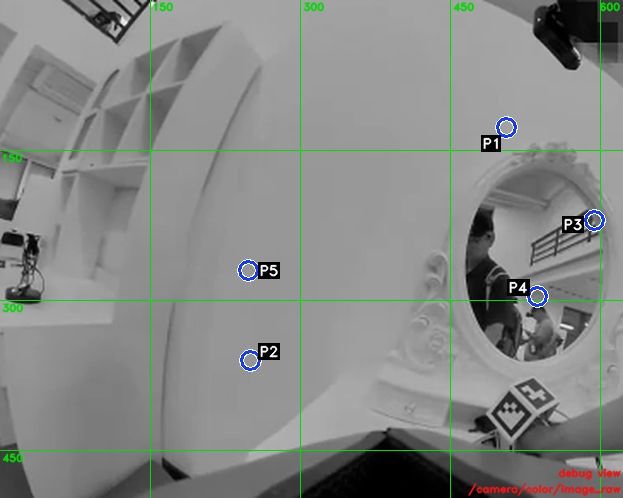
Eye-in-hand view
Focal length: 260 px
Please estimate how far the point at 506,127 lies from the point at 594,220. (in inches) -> 15.9 inches
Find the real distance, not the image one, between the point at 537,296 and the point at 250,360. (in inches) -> 35.9 inches
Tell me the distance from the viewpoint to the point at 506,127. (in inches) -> 25.3 inches
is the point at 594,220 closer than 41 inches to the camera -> Yes
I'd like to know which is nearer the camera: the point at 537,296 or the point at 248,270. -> The point at 537,296
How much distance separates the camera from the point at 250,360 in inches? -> 31.9 inches
